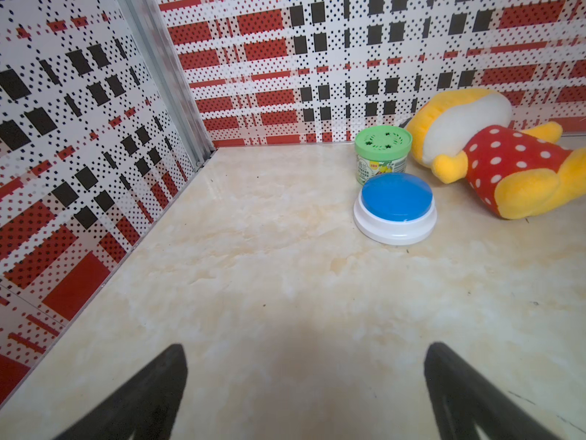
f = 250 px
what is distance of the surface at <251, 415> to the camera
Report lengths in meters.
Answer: It's 0.173 meters away.
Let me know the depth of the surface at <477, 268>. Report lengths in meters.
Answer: Looks like 0.217 meters.
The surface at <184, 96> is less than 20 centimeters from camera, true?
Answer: No.
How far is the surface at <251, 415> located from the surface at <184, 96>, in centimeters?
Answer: Approximately 45.3 centimeters.
